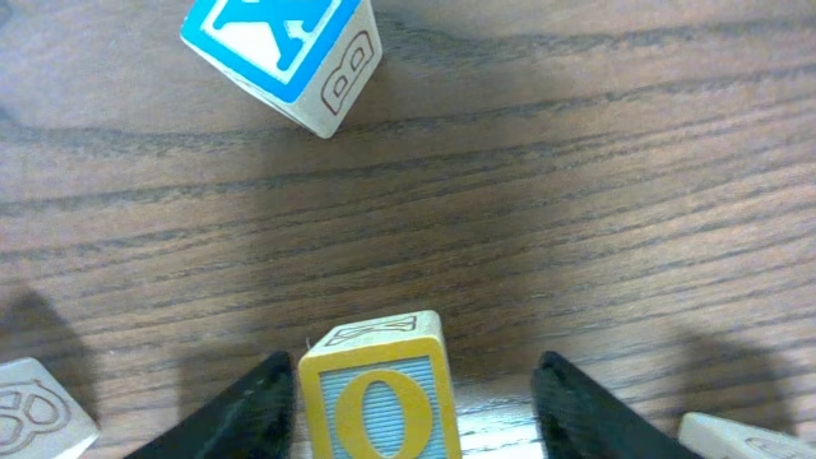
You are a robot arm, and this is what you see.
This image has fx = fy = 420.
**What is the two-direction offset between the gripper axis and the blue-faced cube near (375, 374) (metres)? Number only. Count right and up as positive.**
[-0.006, +0.011]

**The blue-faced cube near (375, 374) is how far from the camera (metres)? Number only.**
0.081

